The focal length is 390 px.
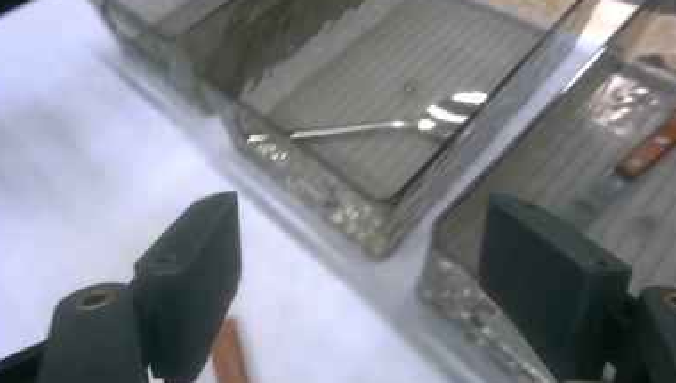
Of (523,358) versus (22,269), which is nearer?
(523,358)

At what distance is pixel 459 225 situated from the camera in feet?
0.615

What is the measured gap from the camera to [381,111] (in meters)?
0.301

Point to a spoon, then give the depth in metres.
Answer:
(394,125), 0.293 metres

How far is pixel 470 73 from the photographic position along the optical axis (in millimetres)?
314

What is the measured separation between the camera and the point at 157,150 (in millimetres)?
301

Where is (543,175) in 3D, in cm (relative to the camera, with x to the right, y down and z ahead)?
(13.7, -1.1, 26.2)

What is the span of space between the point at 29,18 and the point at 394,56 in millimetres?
398

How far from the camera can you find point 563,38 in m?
0.259

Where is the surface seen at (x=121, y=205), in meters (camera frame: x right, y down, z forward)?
(-0.158, 0.010, 0.277)

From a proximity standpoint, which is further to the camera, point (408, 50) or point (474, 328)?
point (408, 50)

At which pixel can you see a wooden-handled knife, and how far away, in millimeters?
(659, 141), 258 millimeters

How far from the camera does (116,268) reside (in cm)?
25.2

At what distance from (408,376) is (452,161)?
0.120m

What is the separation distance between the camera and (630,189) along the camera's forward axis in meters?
0.252

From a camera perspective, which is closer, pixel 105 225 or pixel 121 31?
pixel 105 225

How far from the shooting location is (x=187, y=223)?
0.264 ft

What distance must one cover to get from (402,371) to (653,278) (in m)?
0.152

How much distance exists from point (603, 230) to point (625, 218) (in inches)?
0.67
